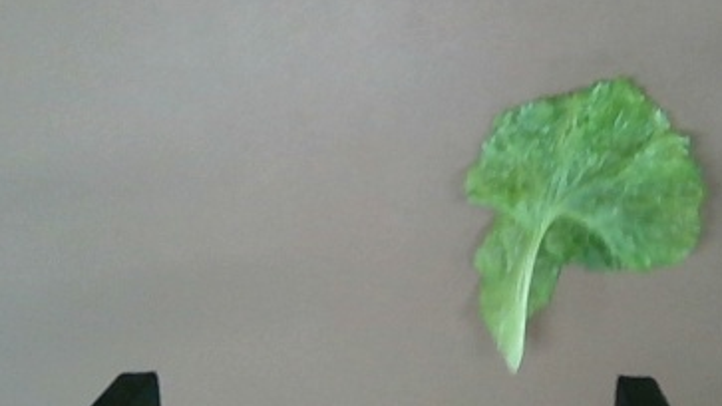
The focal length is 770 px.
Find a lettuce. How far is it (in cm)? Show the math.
Pixel: (585, 174)
Edge pixels: (475, 264), (673, 131)
Size in pixels = sqrt((673 - 475)^2 + (264 - 131)^2) = 239 px
Actual size: about 14.0 cm
Depth = focal length * actual size / size in pixels = 770 * 14.0 / 239 = 45.1 cm
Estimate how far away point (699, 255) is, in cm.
44.6
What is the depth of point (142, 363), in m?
0.521
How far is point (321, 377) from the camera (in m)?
0.499
